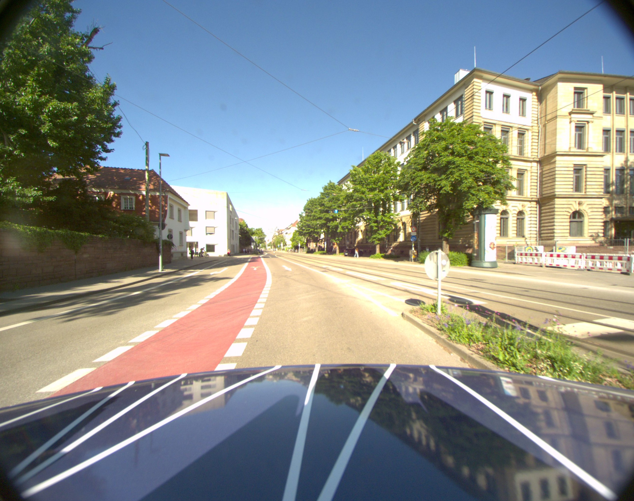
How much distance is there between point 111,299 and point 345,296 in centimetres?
882

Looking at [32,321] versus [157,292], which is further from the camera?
[157,292]

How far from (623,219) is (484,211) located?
2208 cm

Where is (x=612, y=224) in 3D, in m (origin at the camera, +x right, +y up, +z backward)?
(32.52, 3.10, -24.64)

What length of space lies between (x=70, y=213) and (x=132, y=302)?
1197cm

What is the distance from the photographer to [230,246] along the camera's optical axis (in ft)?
166

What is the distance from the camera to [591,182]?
23.9 m

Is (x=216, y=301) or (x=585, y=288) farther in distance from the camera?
(x=585, y=288)

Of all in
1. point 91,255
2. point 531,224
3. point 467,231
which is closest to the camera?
point 91,255

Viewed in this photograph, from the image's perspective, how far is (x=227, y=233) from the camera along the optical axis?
47307 mm

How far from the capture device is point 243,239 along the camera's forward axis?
79.5 metres

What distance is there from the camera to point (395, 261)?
83.1ft

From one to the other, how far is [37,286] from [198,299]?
26.3 ft

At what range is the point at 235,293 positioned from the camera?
29.1 ft

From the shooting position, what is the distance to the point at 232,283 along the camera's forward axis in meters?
11.3

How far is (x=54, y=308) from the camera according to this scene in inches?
289

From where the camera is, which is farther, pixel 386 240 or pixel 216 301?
pixel 386 240

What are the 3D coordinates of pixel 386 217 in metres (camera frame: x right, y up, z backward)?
(9.09, 4.78, -29.63)

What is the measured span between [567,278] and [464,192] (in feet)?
29.3

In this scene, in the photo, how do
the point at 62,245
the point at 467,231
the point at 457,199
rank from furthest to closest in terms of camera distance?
1. the point at 467,231
2. the point at 457,199
3. the point at 62,245

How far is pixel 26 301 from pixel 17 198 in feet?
18.6

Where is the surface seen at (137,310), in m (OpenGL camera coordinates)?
(-5.46, -1.73, -6.70)

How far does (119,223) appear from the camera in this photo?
17.2 meters
